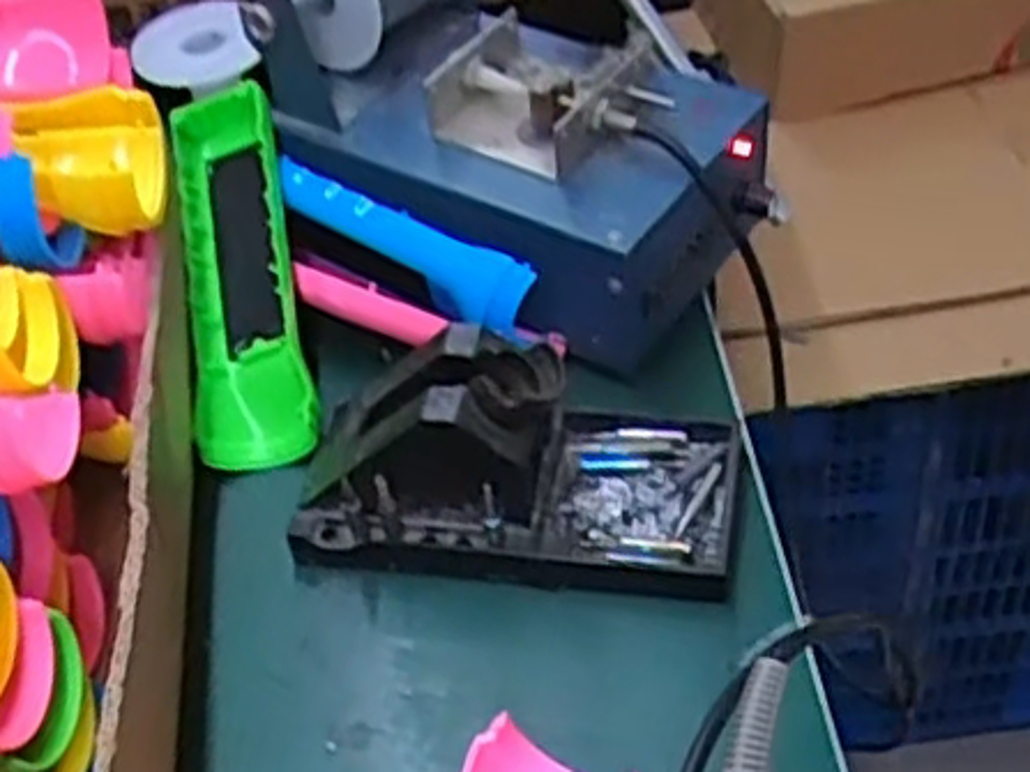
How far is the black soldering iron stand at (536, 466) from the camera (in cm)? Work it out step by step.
Opposite edges: (309, 460), (738, 498)
True size ~ 15.4 cm
Apparent size = sqrt((738 - 309)**2 + (498 - 460)**2) = 431 px
Focal length ~ 1320 px
Distance from the camera = focal length * true size / apparent size = 1320 * 15.4 / 431 = 47.2 cm
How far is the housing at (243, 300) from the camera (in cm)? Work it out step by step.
Opposite edges: (230, 86), (262, 471)
True size ~ 15.5 cm
Apparent size = sqrt((262 - 230)**2 + (471 - 86)**2) = 386 px
Distance from the camera = focal length * true size / apparent size = 1320 * 15.5 / 386 = 53.0 cm
